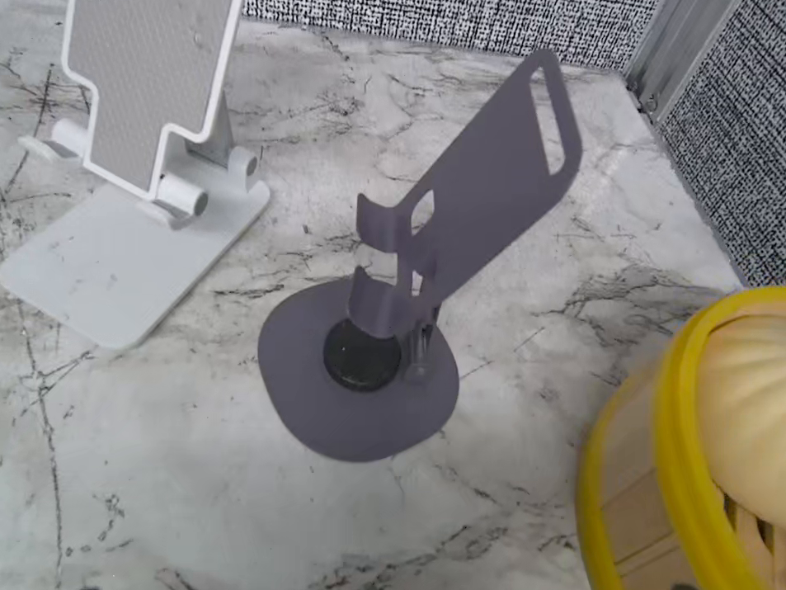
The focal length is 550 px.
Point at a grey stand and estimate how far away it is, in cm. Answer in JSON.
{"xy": [353, 350], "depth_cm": 23.2}
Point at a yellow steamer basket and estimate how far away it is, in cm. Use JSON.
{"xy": [666, 535], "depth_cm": 16.5}
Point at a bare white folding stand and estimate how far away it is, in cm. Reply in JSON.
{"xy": [117, 260], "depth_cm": 23.4}
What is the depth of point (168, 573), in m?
0.18
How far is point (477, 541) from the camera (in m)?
0.20
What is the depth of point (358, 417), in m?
0.22
